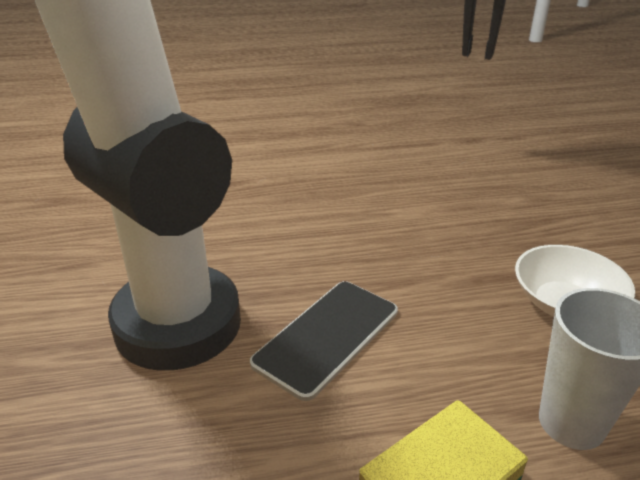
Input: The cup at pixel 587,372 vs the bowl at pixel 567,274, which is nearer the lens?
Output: cup
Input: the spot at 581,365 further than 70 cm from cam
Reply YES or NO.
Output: NO
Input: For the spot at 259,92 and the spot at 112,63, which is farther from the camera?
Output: spot at 259,92
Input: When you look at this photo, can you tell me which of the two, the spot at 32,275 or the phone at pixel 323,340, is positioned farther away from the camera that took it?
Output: spot at 32,275
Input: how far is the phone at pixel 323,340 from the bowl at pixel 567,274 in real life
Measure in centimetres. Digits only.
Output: 27.4
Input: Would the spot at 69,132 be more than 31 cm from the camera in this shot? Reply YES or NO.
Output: YES
